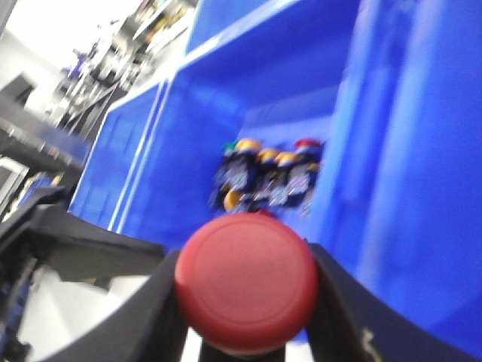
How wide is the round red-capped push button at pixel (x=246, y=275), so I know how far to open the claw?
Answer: 3.6 centimeters
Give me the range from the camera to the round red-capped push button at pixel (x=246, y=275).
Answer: 9.4 centimeters
